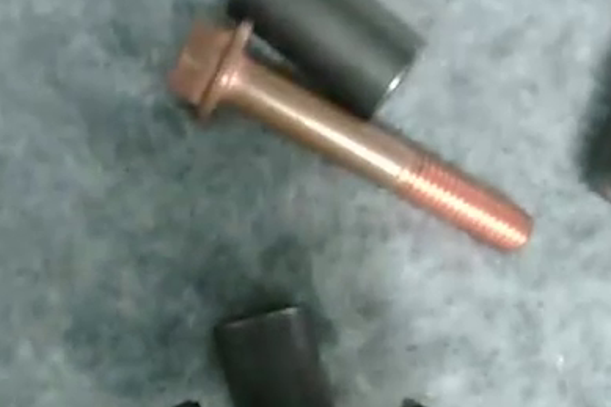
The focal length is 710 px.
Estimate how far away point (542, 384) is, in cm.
13.9
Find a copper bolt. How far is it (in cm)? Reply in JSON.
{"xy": [215, 71], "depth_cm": 11.8}
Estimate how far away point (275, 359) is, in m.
0.12
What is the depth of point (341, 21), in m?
0.12
